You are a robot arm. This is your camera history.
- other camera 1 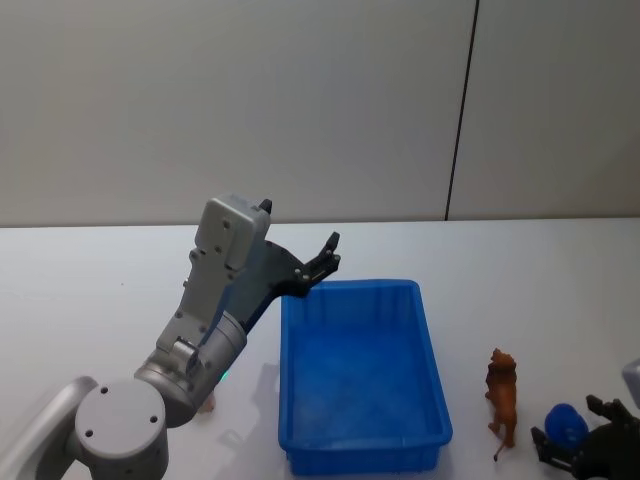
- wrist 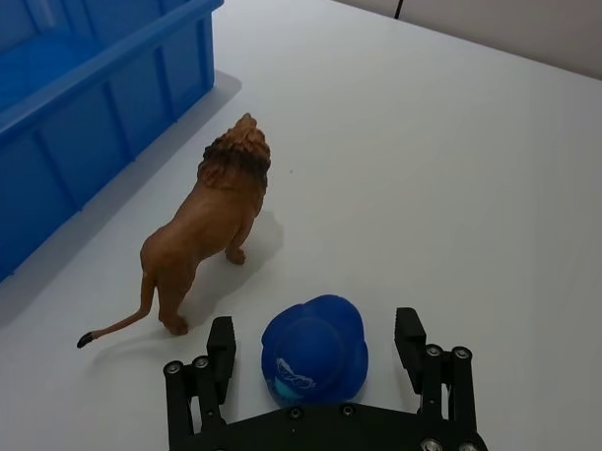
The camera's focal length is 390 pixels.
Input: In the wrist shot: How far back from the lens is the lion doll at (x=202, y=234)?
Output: 6.5 inches
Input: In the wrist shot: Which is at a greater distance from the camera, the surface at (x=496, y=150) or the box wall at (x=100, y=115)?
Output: the surface at (x=496, y=150)
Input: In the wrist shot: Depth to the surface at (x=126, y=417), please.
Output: 6.3 inches
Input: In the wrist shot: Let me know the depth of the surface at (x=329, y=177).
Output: 10.4 inches
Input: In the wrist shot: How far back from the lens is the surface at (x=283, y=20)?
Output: 16.1 inches
